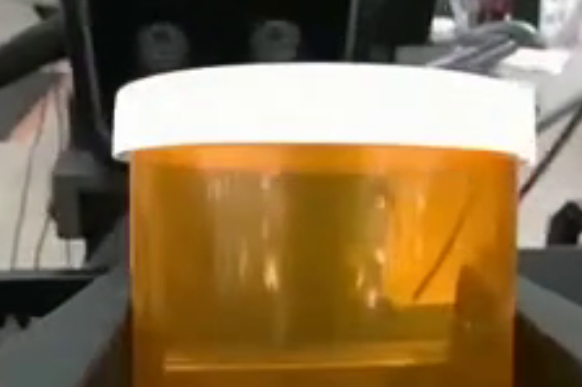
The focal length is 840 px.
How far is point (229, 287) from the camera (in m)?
0.08
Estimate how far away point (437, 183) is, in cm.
7.9
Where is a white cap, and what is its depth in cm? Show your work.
Location: (250, 105)
Opposite edges: (115, 109), (534, 112)
Size in the image = sqrt((534 - 115)^2 + (112 - 109)^2) = 419 px
True size: about 4.3 cm
Distance = focal length * true size / size in the image = 840 * 4.3 / 419 = 8.6 cm
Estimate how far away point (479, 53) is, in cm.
126.7
